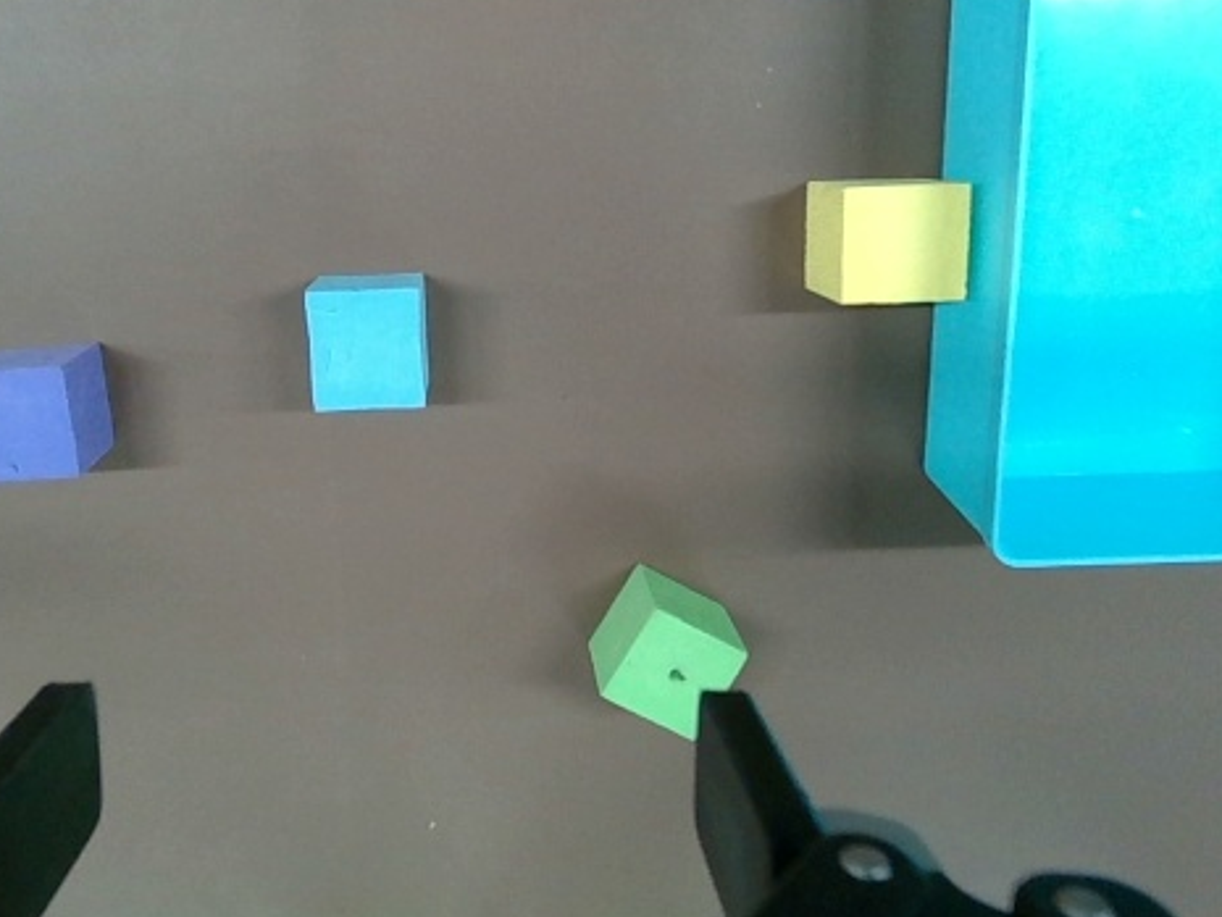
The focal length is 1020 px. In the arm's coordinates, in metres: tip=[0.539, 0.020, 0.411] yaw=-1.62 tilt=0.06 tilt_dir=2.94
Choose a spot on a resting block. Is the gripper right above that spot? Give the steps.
Resting block: at (663, 647)
Spot straight below the gripper: (454, 322)
Gap right in the image ≈ 0.113 m
Gap up in the image ≈ -0.173 m
Image right, in the arm's axes = (cos(yaw), sin(yaw)) = (cos(-1.62), sin(-1.62)) = (-0.049, -0.999)
Image up, in the arm's axes = (-sin(yaw), cos(yaw)) = (0.999, -0.049)
Move = gap right · image right + gap up · image up = 0.113 · (-0.049, -0.999) + (-0.173) · (0.999, -0.049) = (-0.178, -0.104) m
New position = tip + move = (0.539, 0.020) + (-0.178, -0.104) = (0.361, -0.084) m
Length of the move = √((-0.178)² + (-0.104)²) = 0.206 m
Lined up (within 0.02 m)? 0.206 ≥ 0.02, so no
